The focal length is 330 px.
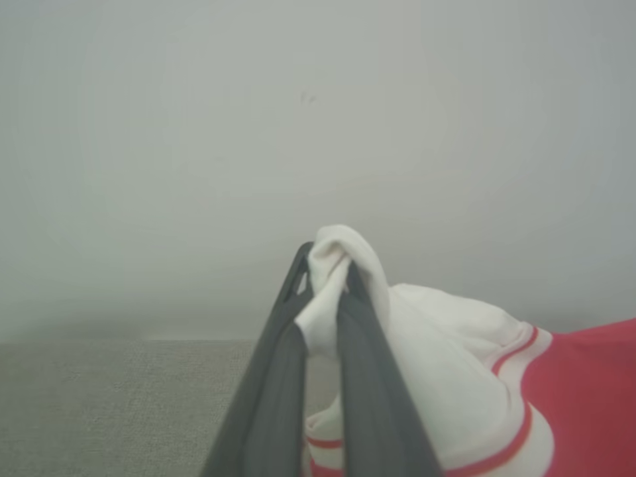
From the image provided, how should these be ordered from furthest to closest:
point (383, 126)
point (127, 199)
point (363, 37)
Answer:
point (127, 199), point (383, 126), point (363, 37)

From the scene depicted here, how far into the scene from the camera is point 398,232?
0.50 m

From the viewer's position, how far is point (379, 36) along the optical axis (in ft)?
1.23

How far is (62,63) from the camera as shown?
38.5cm

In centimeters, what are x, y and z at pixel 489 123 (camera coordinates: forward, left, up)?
(42.4, -23.5, 15.8)

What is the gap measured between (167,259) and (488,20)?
1.827ft

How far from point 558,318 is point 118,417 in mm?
709

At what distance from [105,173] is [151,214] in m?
0.08

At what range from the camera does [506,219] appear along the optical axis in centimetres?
49.4

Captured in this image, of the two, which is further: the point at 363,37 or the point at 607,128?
the point at 607,128

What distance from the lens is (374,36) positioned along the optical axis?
374mm

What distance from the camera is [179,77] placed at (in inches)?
15.48

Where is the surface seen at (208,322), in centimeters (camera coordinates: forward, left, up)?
(56.1, 18.6, -14.3)

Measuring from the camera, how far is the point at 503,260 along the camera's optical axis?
531 mm

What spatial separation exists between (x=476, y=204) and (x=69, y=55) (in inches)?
22.60

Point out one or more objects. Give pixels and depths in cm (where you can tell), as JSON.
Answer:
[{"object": "pale wall", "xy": [336, 132], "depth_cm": 42.6}, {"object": "white sleeve", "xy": [336, 265]}]

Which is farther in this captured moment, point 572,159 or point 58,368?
point 572,159

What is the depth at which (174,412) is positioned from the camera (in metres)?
0.29
